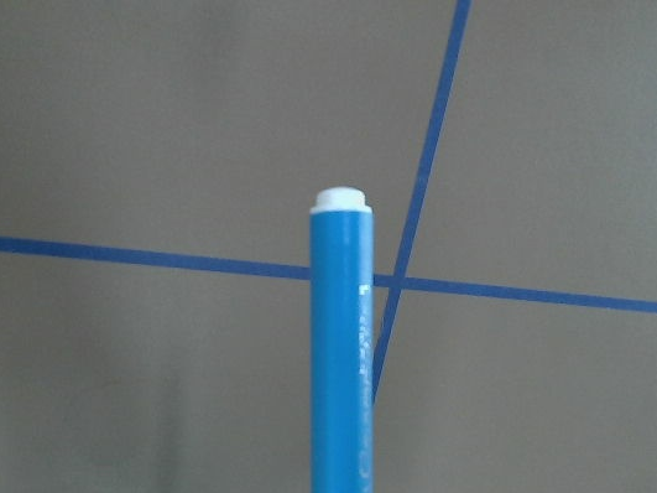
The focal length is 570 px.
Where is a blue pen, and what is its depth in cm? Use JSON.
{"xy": [343, 240], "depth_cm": 13.7}
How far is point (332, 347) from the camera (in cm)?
13.8
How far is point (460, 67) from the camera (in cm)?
39.2
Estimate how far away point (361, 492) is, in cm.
14.0
